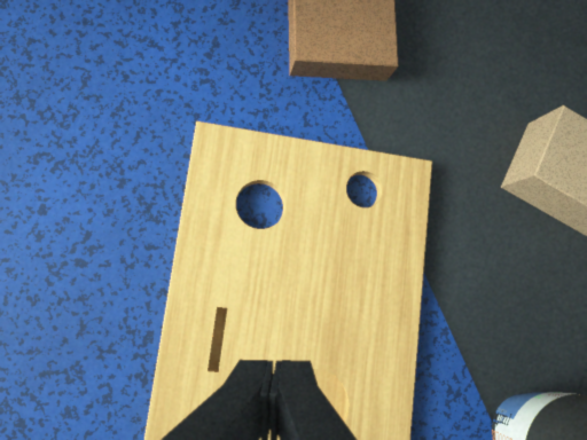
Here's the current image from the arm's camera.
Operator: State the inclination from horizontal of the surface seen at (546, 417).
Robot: 84 deg
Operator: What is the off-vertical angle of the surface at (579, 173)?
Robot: 90 deg
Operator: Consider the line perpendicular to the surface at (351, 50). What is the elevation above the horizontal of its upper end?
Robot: 90 deg
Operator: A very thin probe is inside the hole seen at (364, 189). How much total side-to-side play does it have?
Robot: 24 mm
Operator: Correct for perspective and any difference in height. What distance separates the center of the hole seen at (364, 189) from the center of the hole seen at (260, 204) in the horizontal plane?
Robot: 68 mm
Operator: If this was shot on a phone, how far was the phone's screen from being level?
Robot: 12 deg
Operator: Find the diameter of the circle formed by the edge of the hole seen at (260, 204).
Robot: 31 mm
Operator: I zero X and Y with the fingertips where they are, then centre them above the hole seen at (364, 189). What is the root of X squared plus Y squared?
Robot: 117 mm
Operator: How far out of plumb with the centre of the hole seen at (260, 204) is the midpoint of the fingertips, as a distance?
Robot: 81 mm
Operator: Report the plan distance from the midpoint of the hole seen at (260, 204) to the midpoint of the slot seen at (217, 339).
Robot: 84 mm
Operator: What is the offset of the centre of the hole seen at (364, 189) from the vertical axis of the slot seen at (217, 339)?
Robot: 130 mm
